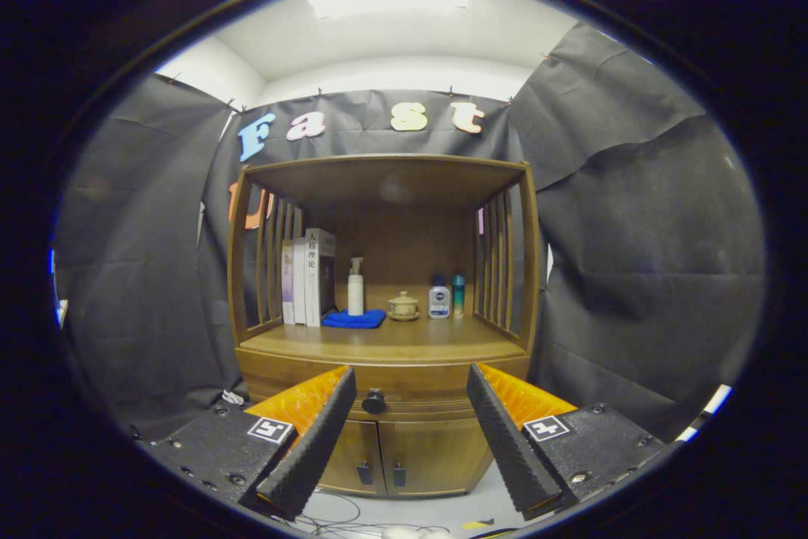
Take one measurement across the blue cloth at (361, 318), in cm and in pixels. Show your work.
Actual size ≈ 15.3 cm
Edges: (324, 320), (384, 318)
Size in the image = √((384 - 324)² + (320 - 318)²) = 60 px
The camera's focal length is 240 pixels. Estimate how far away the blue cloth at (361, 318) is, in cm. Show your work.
Distance from the camera = focal length × actual size / size in the image = 240 × 15.3 / 60 = 61.2 cm
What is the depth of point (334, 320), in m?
0.563
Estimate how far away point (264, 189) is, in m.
0.444
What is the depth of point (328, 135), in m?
1.018
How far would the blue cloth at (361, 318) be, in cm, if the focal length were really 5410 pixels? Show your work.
Distance from the camera = focal length × actual size / size in the image = 5410 × 15.3 / 60 = 1379.5 cm
